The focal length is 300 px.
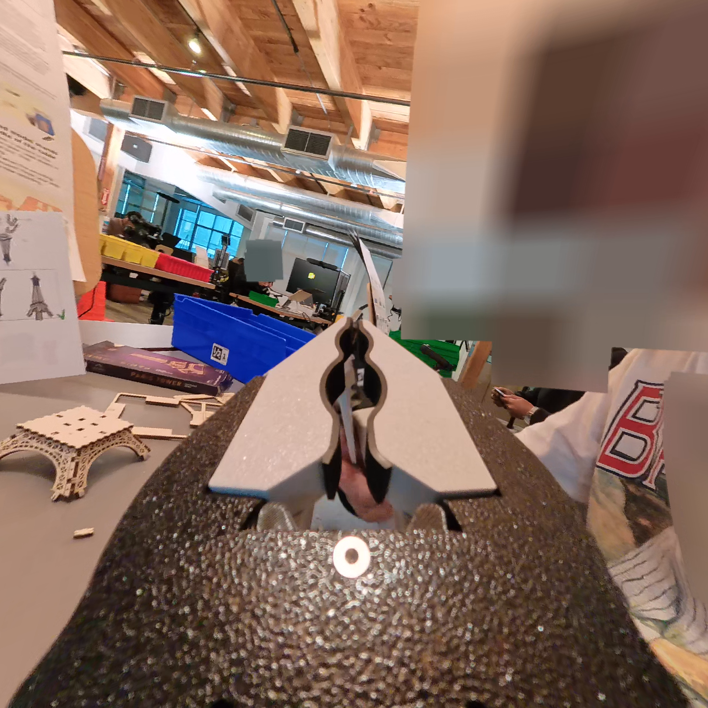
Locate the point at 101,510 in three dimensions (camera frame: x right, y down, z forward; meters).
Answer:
(-0.165, 0.102, 0.195)

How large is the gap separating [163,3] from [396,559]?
17.373 ft

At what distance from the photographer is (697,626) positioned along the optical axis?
19.3 cm

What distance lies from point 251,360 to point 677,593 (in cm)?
52.4

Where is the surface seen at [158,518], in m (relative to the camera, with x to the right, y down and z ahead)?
(-0.039, 0.033, 0.059)

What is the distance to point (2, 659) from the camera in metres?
0.118

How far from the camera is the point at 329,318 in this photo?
470.1 centimetres

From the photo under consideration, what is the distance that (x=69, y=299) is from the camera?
29.5 centimetres

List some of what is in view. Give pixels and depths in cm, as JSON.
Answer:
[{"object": "long dark box", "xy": [153, 370], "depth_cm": 40.1}, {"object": "blue bin", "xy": [237, 341], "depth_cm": 51.2}, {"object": "table", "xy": [34, 574], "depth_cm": 14.9}]

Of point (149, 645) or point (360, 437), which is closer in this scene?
point (149, 645)

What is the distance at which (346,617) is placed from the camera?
43 millimetres

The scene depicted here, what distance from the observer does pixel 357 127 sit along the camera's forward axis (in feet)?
11.656

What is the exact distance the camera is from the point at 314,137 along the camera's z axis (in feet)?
11.743

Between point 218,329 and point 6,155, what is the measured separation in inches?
11.82

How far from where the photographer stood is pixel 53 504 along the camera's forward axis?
18.8 cm

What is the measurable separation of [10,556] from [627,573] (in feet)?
1.371

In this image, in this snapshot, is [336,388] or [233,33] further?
[233,33]

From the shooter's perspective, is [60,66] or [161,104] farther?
[161,104]
